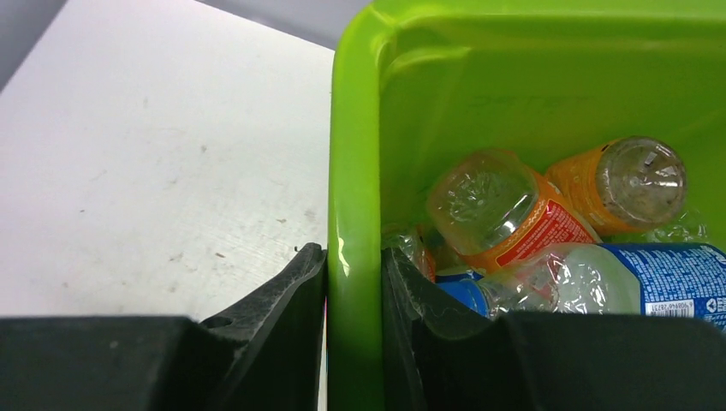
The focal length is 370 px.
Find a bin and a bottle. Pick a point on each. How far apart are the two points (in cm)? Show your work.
Bin: at (543, 77), depth ≈ 20.4 cm
Bottle: at (621, 181), depth ≈ 24.2 cm
Difference across the image ≈ 8.9 cm
Depth difference = 24.2 − 20.4 = 3.8 cm
Total distance = √(difference across the image² + depth difference²) = √(8.9² + 3.8²) = 9.7 cm
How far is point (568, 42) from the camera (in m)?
0.183
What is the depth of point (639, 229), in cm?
23.5
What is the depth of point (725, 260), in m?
0.209
